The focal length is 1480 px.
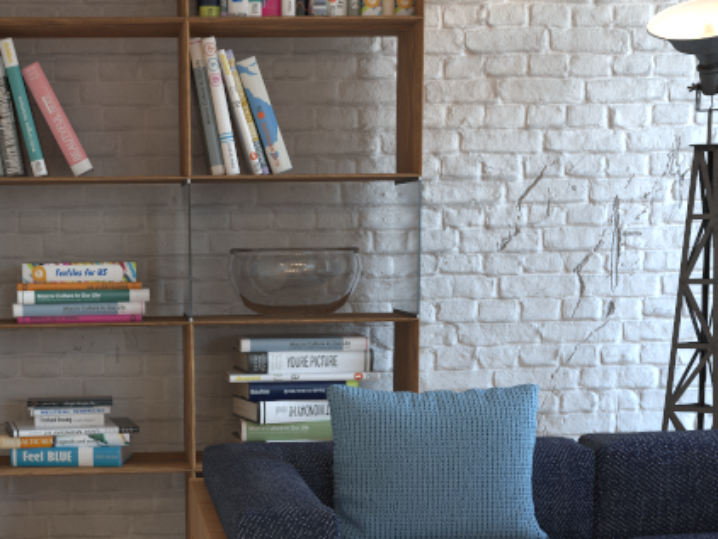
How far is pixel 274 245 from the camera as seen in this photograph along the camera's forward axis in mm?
4691

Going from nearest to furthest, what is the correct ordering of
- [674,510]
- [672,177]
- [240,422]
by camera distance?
[674,510] < [240,422] < [672,177]

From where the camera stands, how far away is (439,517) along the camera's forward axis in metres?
3.57

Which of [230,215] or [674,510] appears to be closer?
[674,510]

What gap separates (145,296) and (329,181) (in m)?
0.69

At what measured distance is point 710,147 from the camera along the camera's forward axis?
452cm

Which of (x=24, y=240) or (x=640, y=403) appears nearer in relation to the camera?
(x=24, y=240)

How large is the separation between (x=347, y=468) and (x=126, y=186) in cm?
142

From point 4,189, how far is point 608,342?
1.96m

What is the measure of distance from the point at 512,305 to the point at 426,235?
1.17ft

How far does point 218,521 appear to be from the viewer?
3299mm

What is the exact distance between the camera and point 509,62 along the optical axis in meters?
4.80

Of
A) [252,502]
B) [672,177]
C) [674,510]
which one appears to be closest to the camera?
[252,502]

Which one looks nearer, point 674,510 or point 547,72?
point 674,510

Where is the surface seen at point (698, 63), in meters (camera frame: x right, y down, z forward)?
(1.03, -0.61, 4.90)

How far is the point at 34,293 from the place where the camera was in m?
4.21

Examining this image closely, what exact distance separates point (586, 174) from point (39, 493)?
6.50 feet

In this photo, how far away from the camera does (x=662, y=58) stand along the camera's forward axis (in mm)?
4878

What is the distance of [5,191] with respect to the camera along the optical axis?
4.55 meters

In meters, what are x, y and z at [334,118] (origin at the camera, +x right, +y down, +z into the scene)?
(-0.08, -0.45, 4.71)

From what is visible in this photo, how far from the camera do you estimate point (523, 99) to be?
4.81 meters

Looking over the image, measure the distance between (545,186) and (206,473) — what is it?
1.71m

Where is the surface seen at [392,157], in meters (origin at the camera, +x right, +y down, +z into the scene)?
(0.10, -0.33, 4.75)
